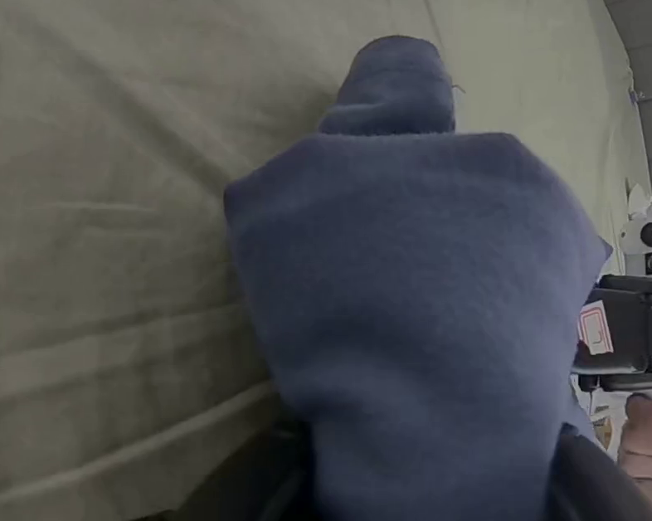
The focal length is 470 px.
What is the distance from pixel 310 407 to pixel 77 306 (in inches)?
1.86

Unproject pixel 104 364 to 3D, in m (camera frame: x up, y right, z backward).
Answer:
(-0.020, -0.043, -0.085)

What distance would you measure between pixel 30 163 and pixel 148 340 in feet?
0.134

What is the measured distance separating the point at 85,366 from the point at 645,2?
138.8 cm

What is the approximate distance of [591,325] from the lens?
16.4 centimetres

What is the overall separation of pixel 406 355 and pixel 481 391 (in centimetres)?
1.4

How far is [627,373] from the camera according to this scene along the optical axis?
16.4 cm

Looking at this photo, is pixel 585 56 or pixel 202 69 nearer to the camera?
pixel 202 69

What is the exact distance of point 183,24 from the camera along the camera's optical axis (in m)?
0.102

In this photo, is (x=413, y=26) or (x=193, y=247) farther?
(x=413, y=26)

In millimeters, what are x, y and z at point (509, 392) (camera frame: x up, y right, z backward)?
(-24, 31, -75)

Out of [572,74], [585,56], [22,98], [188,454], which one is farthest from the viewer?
[585,56]

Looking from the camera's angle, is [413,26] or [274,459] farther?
[413,26]

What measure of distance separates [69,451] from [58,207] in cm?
4.4

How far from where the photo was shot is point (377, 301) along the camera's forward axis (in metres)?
0.081

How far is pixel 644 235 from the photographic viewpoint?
22.8cm

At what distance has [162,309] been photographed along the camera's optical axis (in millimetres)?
96

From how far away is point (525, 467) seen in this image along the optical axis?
0.236 ft

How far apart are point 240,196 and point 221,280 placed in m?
0.022

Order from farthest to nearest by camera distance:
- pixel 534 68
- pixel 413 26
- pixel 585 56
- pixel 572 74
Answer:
pixel 585 56
pixel 572 74
pixel 534 68
pixel 413 26

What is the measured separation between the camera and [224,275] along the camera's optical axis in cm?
10.8

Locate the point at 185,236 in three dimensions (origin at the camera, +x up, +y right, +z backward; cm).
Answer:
(0.5, -3.1, -10.1)

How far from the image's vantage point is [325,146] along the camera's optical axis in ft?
0.294
